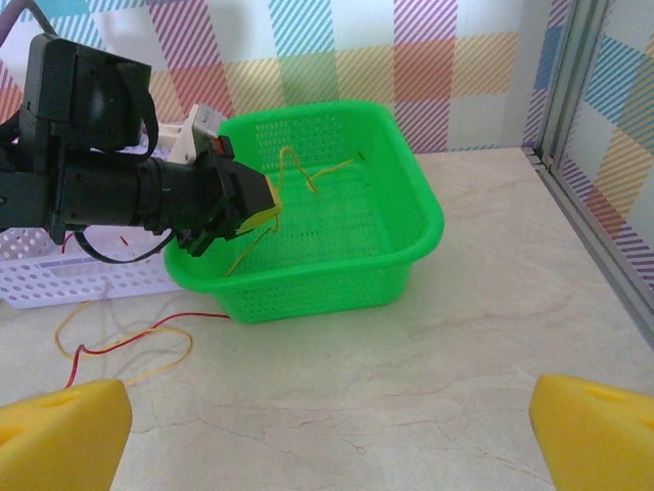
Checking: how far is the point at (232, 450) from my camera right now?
roughly 33 centimetres
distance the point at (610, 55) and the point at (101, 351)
roughly 71 centimetres
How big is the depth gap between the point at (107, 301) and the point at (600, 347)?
roughly 12 centimetres
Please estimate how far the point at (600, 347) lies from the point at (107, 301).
roughly 52 centimetres
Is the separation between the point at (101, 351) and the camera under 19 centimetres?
nope
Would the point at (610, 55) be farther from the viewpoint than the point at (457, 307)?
yep
